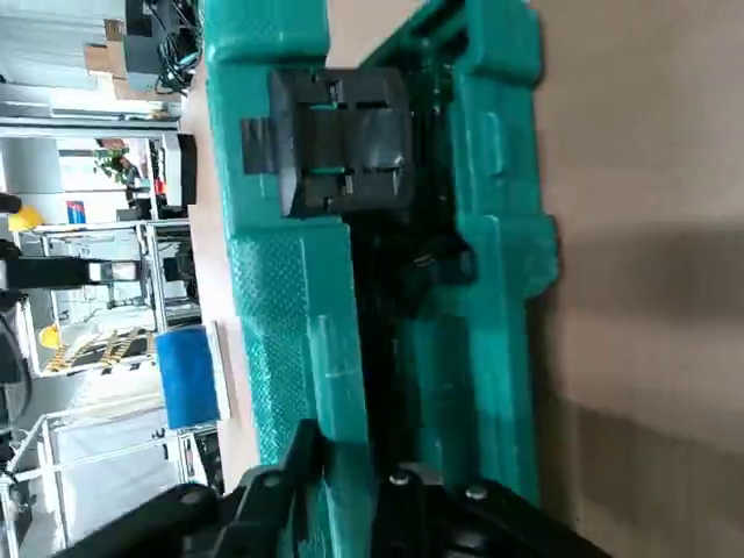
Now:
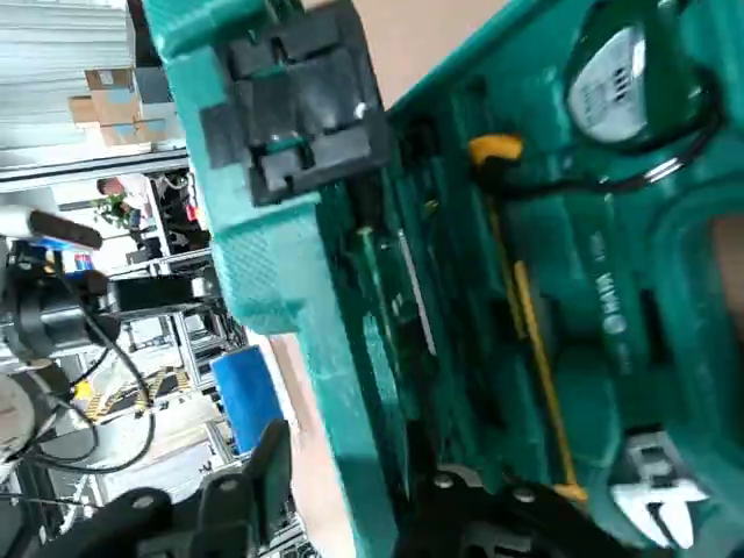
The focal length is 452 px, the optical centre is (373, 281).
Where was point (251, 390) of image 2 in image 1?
[190, 368]
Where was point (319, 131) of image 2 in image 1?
moved
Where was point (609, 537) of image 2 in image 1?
on the gripper
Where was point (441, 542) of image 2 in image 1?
on the gripper
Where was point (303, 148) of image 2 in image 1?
moved
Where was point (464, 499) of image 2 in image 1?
on the gripper
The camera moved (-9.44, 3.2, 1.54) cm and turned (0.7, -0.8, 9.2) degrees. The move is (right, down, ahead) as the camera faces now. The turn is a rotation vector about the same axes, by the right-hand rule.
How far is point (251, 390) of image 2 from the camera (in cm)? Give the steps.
Match in image 1: (190, 368)
Lens distortion: small
With the camera's turn undone = (190, 368) rotated by (-0.7, 0.8, -9.2) degrees = (213, 401)
Shift in x = 213 - 251 = -38 px
Pixels from centre = 213 - 373 = -160 px
Depth = (focal length * move right - pixels from centre * move ahead) / shift = (452 * (-9.44) - (-160) * 1.54) / (-38) = (-4266.88 - (-246.4)) / (-38) = -4020.48 / (-38) = 105.8 cm
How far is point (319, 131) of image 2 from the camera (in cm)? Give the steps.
Match in image 1: it moved, so can't triangulate
Estimated depth ~ 10.7 cm
